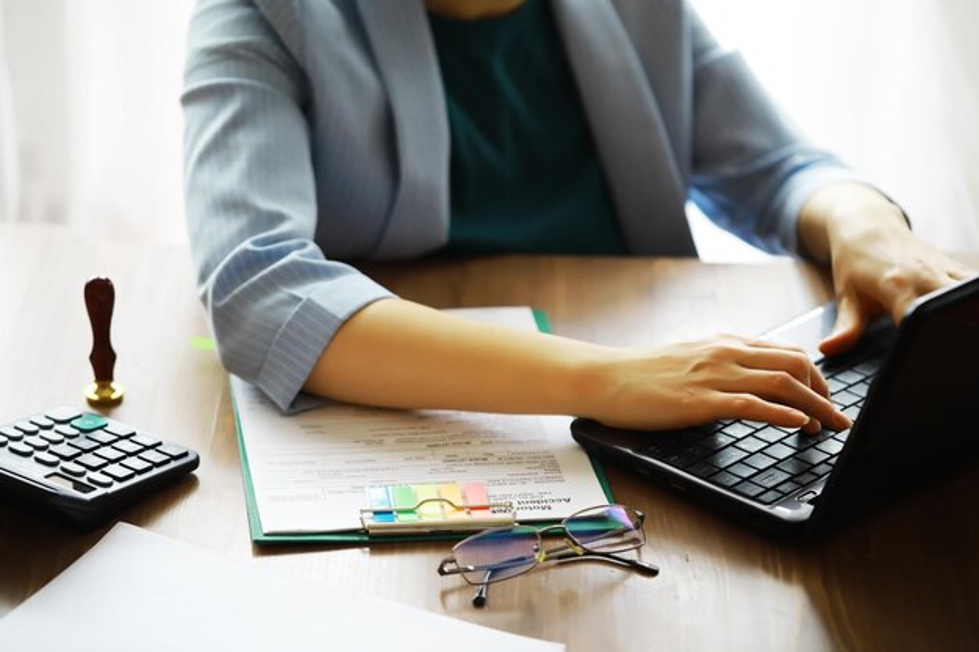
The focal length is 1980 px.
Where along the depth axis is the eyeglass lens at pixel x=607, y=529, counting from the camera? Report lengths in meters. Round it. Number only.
1.20

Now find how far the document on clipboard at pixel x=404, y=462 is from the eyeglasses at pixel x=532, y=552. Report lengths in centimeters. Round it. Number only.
14

